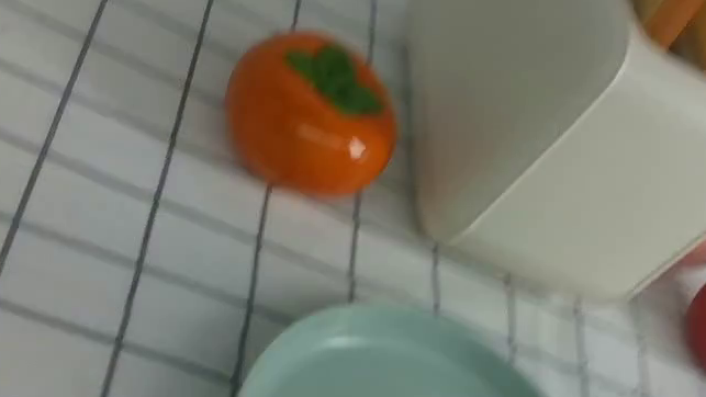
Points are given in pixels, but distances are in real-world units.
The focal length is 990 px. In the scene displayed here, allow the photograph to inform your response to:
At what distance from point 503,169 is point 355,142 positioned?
0.229ft

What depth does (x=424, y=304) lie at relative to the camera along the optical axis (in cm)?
50.2

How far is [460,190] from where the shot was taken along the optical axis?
48.1 cm

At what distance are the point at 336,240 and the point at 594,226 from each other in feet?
0.42

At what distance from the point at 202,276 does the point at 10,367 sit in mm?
96

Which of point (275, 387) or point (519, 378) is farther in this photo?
point (519, 378)

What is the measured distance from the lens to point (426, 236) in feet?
1.66

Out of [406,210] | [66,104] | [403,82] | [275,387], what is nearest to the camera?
[275,387]

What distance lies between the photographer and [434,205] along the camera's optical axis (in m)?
0.50

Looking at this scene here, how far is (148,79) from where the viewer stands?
493 millimetres

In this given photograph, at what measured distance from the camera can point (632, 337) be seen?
0.59 metres

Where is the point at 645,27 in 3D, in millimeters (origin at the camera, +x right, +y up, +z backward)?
(136, 80, -460)

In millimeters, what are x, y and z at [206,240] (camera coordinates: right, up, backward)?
(-64, -19, -446)

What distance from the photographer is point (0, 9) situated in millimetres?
467

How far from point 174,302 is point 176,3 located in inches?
7.68

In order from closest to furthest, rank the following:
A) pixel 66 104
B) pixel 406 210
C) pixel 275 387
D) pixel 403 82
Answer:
pixel 275 387 < pixel 66 104 < pixel 406 210 < pixel 403 82

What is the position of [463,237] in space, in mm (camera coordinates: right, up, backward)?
(55, -19, -489)

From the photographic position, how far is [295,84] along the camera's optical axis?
1.487 feet

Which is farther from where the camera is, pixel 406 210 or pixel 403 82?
pixel 403 82

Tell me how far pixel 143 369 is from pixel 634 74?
232 millimetres

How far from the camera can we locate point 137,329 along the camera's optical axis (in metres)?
0.40

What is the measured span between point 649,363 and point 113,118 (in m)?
0.34
